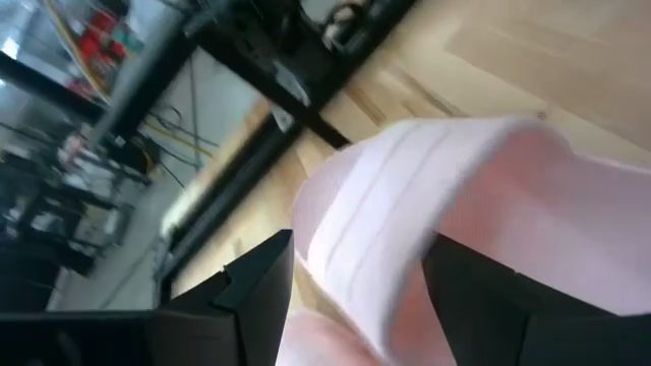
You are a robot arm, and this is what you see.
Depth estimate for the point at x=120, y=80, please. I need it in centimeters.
The point at x=120, y=80 sits about 70.0 centimeters away.
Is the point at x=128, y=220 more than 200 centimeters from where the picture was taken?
yes
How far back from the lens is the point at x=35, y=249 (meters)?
Looks like 3.460 meters.
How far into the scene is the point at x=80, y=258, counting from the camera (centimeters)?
About 374.0 centimeters from the camera.
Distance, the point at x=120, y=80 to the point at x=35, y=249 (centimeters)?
I get 394.3 centimeters.
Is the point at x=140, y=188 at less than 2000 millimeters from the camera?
no
